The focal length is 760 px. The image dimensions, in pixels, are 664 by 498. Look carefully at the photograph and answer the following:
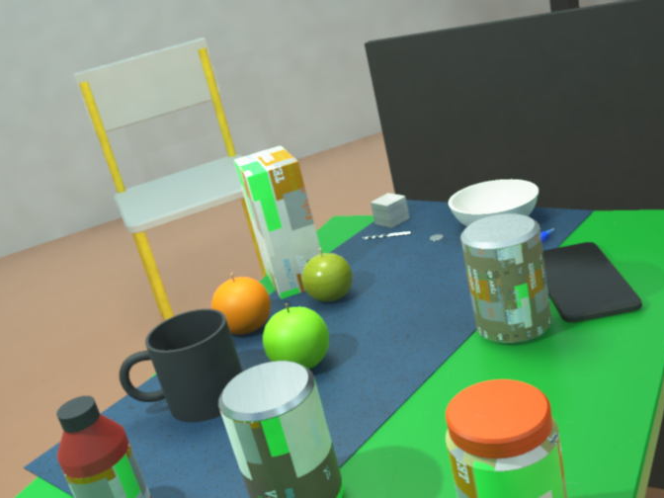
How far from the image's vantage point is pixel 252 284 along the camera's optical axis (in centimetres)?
87.2

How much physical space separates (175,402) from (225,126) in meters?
1.836

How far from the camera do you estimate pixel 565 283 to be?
2.674ft

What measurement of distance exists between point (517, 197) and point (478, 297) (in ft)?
1.085

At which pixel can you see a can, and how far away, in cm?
(507,278), 71.2 cm

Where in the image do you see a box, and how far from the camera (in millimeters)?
[279, 216], 917 millimeters

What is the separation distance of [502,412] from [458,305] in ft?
1.200

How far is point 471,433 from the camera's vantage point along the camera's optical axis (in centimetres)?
46.4

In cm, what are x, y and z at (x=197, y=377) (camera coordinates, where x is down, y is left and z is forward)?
(12.3, 12.9, 72.3)

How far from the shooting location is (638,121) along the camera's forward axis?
1.145 meters

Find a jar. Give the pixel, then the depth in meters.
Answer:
[504,443], 0.453 meters

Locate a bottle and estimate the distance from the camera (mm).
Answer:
[97, 454], 579 mm

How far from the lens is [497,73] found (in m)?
1.213

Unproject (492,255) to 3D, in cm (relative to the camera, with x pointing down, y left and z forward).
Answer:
(0.6, -14.8, 70.6)

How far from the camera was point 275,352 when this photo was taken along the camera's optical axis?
0.759 metres

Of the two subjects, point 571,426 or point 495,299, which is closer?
point 571,426

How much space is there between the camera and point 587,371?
2.239ft

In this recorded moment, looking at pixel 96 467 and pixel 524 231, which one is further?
pixel 524 231

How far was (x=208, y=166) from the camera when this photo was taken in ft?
8.118

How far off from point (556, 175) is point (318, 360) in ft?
2.126
